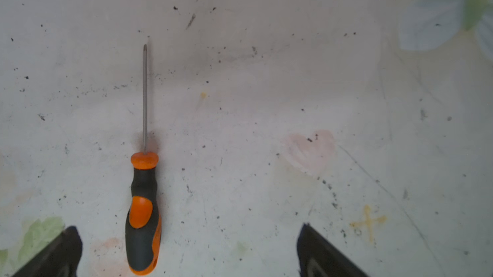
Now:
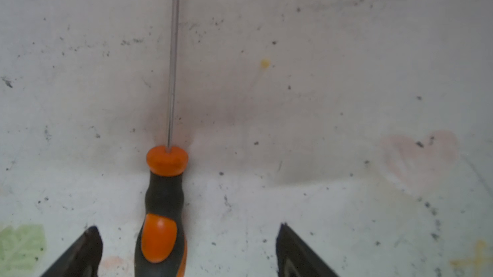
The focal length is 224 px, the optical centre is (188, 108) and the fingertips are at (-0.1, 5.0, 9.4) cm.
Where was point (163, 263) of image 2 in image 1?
[143, 228]
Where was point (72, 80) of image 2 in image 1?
[83, 113]
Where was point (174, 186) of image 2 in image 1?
[149, 176]
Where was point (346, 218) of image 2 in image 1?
[271, 195]
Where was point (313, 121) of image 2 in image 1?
[238, 129]
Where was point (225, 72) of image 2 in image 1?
[179, 101]
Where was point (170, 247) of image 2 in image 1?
[148, 217]
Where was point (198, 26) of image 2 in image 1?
[160, 74]
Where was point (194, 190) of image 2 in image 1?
[166, 182]
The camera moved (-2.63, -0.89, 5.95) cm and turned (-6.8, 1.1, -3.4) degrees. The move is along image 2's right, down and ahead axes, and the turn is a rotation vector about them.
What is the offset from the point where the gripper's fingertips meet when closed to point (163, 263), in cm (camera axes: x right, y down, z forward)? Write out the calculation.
In image 1: (143, 228)
Lens distortion: small
With the camera's turn undone = (143, 228) rotated by (6.8, -1.1, 3.4) degrees = (135, 193)
Parallax in y = 193 - 263 = -70 px
Pixels from centre = 193 - 108 = 85 px
Depth = (focal length * move down - pixels from centre * move ahead) / parallax = (224 * (-0.89) - 85 * 5.95) / (-70) = (-199.36 - 505.75) / (-70) = -705.11 / (-70) = 10.1 cm
Right of the camera: about -1.1 cm
Down from the camera: about 6.5 cm
Offset = (right, down, depth) - fingertips = (-1.1, 6.5, 10.1) - (-0.1, 5.0, 9.4) = (-1.0, 1.5, 0.7) cm
Is that point where the fingertips would close? maybe
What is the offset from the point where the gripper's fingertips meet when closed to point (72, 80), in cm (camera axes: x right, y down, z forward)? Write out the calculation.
In image 1: (83, 113)
Lens distortion: small
With the camera's turn undone = (83, 113) rotated by (6.8, -1.1, 3.4) degrees = (78, 80)
Parallax in x = 78 - 72 = 6 px, too small to triangulate
Depth: about 11.2 cm
Right of the camera = (x - centre x) * depth / focal length = (72 - 188) * 11.2 / 224 = -5.8 cm
Down from the camera = (y - centre y) * depth / focal length = (80 - 108) * 11.2 / 224 = -1.4 cm
Offset = (right, down, depth) - fingertips = (-5.8, -1.4, 11.2) - (-0.1, 5.0, 9.4) = (-5.7, -6.4, 1.8) cm
Is that point where the fingertips would close? no
